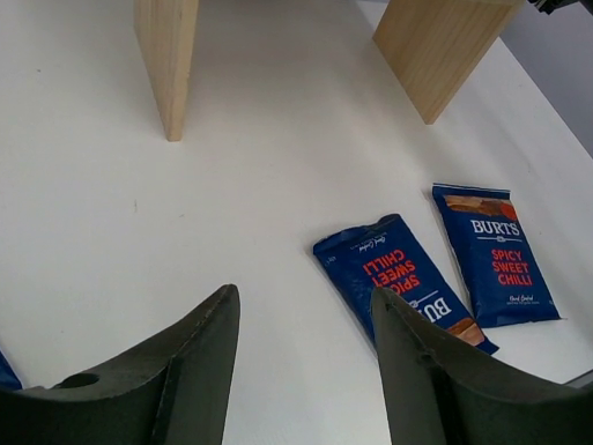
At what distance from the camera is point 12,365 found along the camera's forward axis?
35.8cm

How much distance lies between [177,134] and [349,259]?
0.789 ft

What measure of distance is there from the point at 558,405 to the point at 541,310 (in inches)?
22.34

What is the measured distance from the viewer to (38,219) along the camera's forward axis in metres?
0.43

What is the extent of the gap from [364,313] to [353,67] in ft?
1.38

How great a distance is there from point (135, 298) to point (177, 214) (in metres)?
0.10

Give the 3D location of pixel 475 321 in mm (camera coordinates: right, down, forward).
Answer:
(202, 112, 494)

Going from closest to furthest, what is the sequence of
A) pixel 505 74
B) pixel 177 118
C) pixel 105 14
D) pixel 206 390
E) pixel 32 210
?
pixel 206 390
pixel 32 210
pixel 177 118
pixel 105 14
pixel 505 74

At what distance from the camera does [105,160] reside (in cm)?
48.7

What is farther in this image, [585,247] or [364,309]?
[585,247]

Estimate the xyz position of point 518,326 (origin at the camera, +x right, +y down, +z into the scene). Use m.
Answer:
(0.267, 0.125, 0.524)

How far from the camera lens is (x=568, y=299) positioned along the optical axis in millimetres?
573

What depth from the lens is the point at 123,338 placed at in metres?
0.39

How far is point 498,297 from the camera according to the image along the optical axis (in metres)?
0.51

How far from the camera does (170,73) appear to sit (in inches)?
18.27

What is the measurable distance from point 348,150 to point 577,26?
0.59m

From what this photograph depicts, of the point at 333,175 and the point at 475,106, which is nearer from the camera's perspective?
the point at 333,175

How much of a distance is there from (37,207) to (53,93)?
15.3cm

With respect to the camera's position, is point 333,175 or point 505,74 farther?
point 505,74

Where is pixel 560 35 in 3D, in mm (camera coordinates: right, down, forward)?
(519, -369, 872)

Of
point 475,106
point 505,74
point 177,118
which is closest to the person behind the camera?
point 177,118

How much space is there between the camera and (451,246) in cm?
56.1

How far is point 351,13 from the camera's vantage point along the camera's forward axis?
795 millimetres
